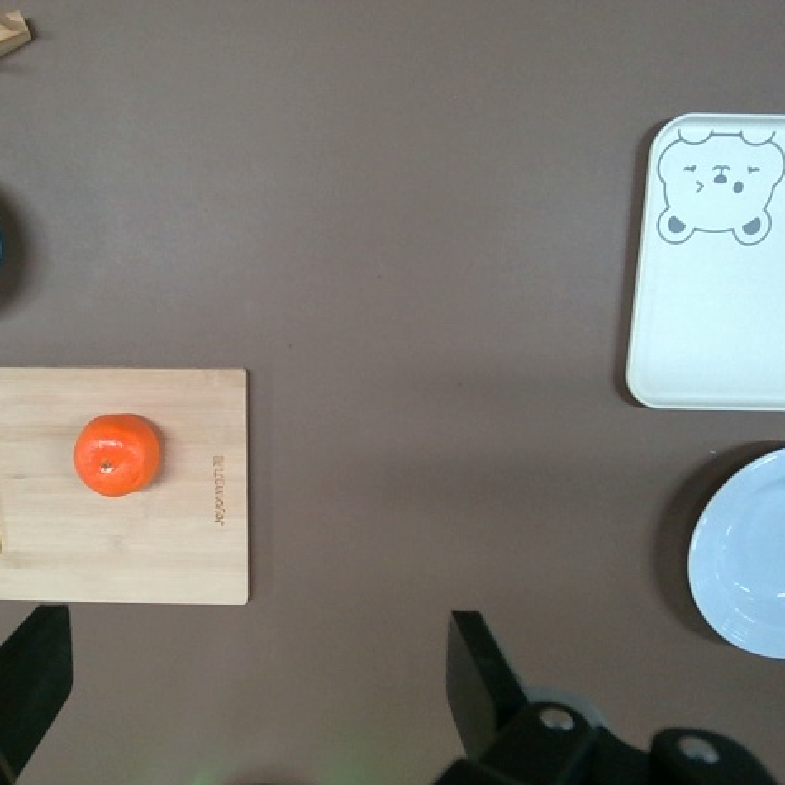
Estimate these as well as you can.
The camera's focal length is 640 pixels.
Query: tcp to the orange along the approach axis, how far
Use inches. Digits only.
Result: 15.6
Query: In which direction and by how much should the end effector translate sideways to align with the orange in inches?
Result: left by 5.9
